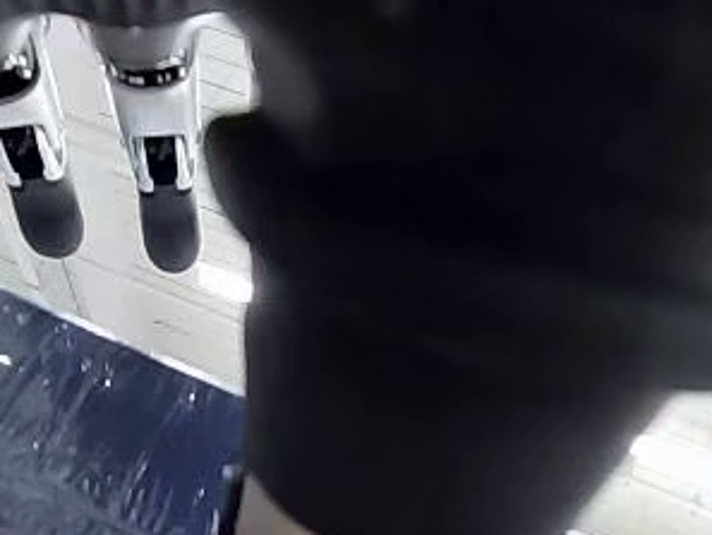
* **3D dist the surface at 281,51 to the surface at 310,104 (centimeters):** 0.5
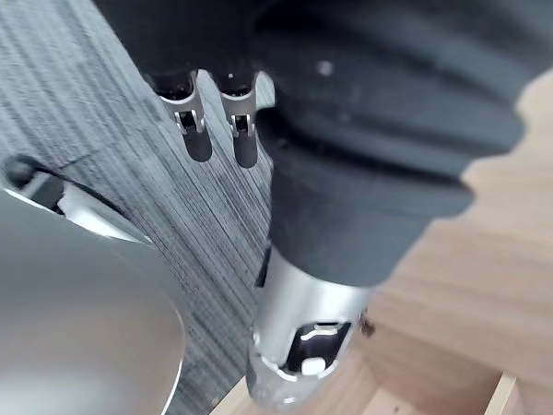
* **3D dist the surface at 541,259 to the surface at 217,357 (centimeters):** 61.9
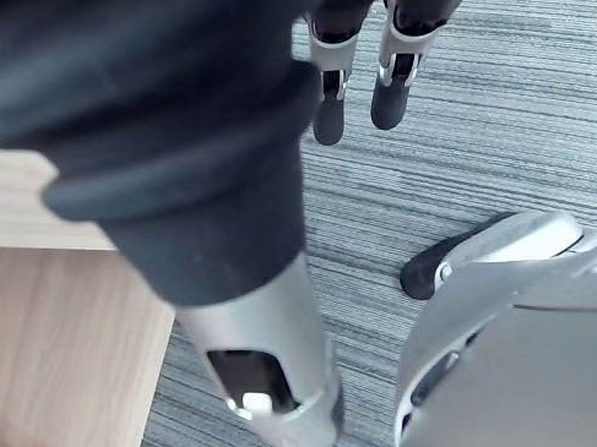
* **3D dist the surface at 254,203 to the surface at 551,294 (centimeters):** 9.7
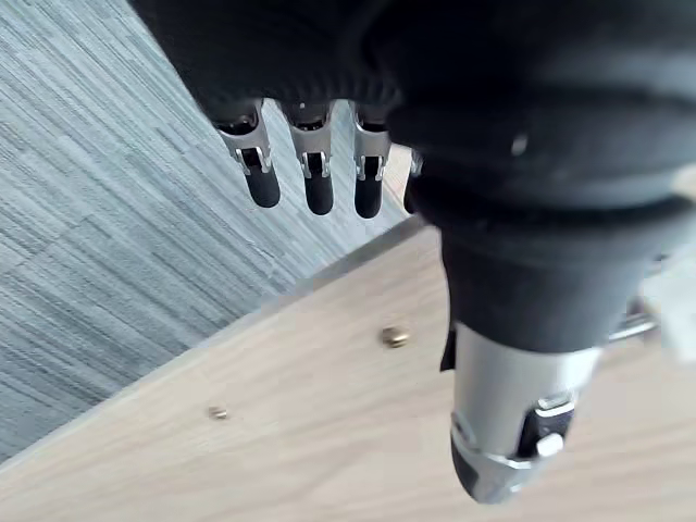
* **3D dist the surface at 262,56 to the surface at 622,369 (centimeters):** 11.7
